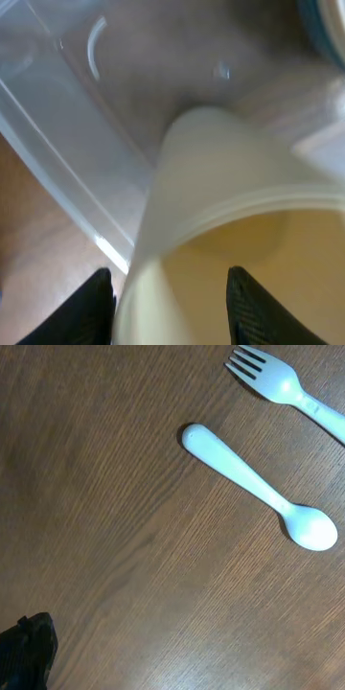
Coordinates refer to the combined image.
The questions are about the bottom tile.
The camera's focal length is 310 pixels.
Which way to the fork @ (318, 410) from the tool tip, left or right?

right

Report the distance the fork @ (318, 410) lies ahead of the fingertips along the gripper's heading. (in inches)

6.7in

